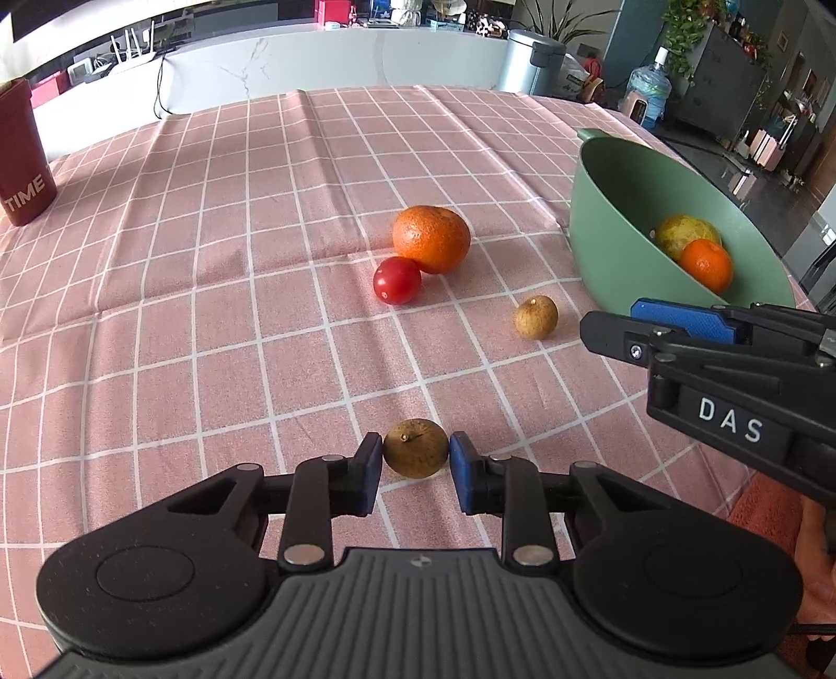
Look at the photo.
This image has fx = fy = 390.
the red tomato real width: 2.8 centimeters
d(the red tomato at (397, 280), the small brown longan at (416, 457)): 10.3 centimeters
depth at the red tomato: 21.1 centimeters
sensor-to-small brown longan distance: 14.6 centimeters
